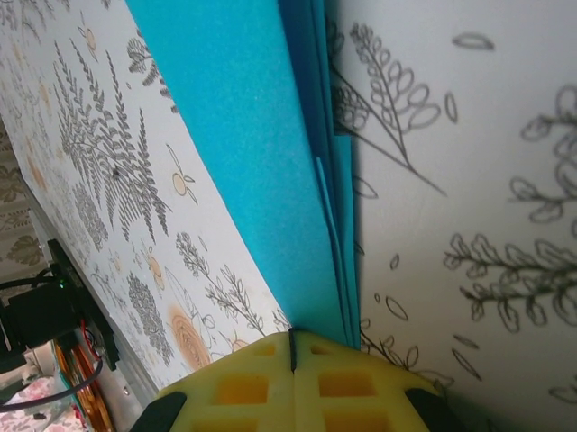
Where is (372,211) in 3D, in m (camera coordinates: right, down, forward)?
(0.014, -0.001, 0.063)

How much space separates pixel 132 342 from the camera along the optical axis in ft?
0.940

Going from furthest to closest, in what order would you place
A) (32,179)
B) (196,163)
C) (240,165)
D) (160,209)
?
1. (32,179)
2. (160,209)
3. (196,163)
4. (240,165)

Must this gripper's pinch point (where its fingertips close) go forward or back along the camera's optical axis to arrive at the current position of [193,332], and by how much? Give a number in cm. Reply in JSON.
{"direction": "forward", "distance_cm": 6.6}

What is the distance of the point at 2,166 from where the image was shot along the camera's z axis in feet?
1.884

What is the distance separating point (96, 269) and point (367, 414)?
1.004 ft

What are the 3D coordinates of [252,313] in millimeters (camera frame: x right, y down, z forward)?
(-12, 31, 110)

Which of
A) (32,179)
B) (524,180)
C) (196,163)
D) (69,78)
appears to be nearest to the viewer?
(524,180)

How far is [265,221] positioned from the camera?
74mm

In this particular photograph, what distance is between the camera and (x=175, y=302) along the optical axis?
0.165 metres

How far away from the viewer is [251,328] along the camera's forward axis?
0.114 metres

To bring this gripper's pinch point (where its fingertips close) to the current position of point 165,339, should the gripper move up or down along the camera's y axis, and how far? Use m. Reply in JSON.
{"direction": "down", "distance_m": 0.036}

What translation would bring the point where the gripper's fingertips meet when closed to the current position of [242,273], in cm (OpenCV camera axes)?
(-1.6, -1.8, 1.3)

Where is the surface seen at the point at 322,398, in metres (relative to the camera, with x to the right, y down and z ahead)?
(0.005, 0.032, 0.060)

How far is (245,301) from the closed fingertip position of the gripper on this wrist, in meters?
0.025

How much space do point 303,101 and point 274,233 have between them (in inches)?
1.14

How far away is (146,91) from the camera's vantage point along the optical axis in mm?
115

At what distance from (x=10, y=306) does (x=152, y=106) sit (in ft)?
1.267

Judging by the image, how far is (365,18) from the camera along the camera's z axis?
52 mm

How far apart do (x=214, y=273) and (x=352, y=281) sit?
0.212 ft

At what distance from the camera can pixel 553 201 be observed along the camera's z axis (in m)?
0.042

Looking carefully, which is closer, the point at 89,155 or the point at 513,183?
the point at 513,183

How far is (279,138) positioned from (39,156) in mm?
370

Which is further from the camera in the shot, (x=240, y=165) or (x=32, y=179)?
(x=32, y=179)

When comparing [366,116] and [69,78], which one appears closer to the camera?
[366,116]

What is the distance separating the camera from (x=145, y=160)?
13.4 centimetres

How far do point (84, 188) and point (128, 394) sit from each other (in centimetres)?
27.4
